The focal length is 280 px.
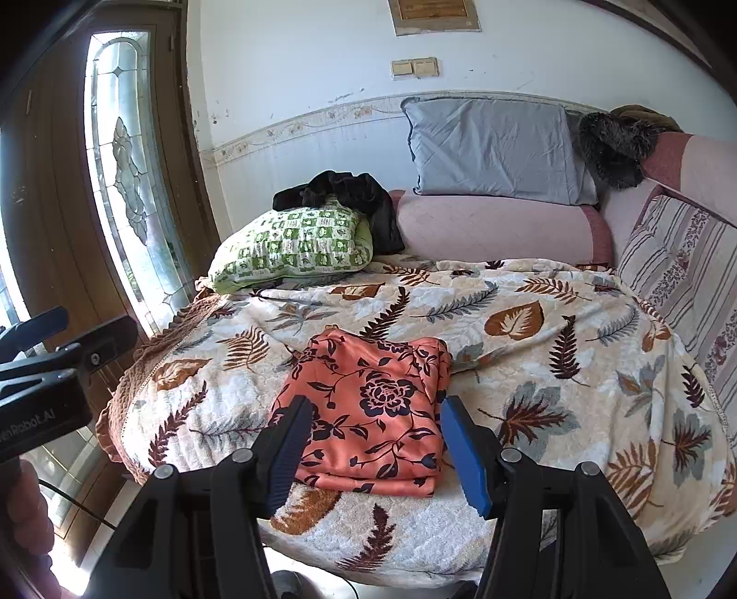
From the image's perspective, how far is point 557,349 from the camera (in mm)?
464

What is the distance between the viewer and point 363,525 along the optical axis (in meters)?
0.269

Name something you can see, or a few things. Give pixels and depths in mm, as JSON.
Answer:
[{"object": "pink bolster", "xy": [498, 227], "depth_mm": 738}, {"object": "grey pillow", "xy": [498, 147], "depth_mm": 717}, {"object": "leaf-patterned blanket", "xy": [552, 360], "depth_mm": 440}, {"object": "orange floral garment", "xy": [368, 414], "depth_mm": 348}, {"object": "black garment", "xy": [349, 197], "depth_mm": 828}, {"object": "green checked pillow", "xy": [295, 246], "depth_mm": 740}]

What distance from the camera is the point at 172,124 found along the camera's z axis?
80.2cm

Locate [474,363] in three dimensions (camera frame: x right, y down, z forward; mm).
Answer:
(170, 67, 456)

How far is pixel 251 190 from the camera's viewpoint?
45.73 inches

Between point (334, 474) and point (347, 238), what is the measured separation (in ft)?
1.971

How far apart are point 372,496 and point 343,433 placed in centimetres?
8.7

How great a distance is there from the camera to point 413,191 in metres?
0.923

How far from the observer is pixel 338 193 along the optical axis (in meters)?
0.834

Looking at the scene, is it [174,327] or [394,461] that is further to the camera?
[174,327]

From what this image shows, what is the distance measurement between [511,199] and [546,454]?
0.766 meters

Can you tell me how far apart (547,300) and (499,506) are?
0.661m

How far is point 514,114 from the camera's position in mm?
656

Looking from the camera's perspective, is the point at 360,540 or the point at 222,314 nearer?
the point at 360,540

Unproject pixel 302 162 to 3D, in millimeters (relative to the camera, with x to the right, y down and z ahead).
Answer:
(-304, -686, 1031)

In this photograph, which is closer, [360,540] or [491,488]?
[491,488]

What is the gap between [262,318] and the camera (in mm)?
679
